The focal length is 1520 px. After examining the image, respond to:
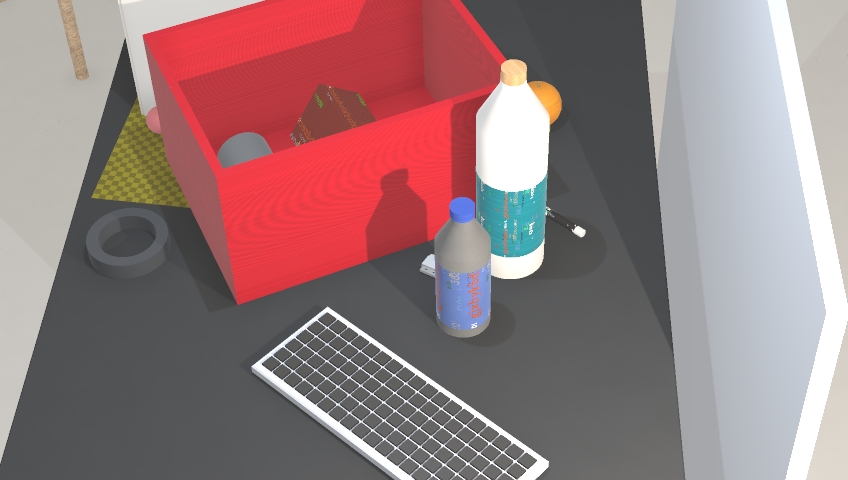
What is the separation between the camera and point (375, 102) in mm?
2191

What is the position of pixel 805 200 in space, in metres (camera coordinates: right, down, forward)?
(0.365, -0.038, 1.455)

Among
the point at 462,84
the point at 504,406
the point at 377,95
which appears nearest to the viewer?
the point at 504,406

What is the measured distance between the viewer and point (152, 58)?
1.945m

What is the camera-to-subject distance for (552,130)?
7.034 feet

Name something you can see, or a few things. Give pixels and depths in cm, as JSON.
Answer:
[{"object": "bottle", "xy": [462, 272], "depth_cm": 179.5}]

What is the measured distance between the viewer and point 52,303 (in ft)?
6.353

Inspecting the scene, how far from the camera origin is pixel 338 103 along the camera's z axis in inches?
79.98

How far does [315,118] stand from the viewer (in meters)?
2.046

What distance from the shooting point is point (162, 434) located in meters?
1.786

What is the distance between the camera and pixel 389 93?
7.201ft

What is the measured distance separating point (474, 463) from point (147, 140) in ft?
2.406

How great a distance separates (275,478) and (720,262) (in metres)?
0.667

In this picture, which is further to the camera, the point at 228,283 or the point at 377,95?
the point at 377,95

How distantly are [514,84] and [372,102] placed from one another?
18.66 inches

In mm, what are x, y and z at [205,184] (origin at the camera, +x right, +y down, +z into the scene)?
(-268, -68, 1862)

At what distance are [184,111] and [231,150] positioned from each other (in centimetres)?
15.0

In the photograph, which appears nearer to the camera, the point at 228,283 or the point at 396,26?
the point at 228,283
